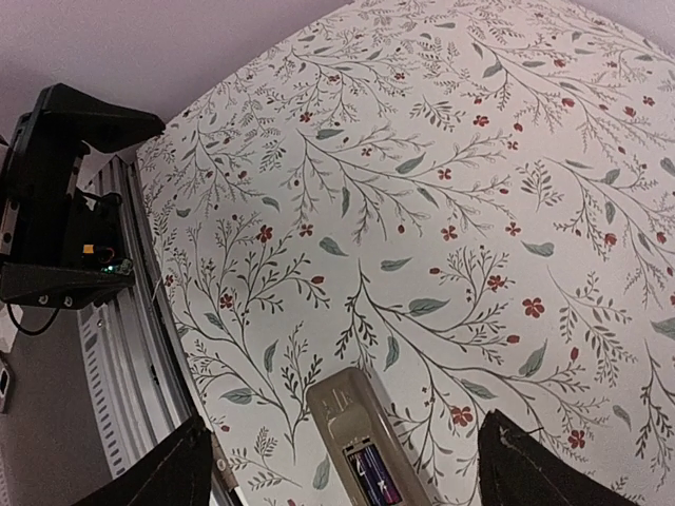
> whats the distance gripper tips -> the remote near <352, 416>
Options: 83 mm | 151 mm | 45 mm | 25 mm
151 mm
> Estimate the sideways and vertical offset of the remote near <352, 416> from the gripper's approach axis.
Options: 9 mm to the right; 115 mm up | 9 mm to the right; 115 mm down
9 mm to the right; 115 mm down
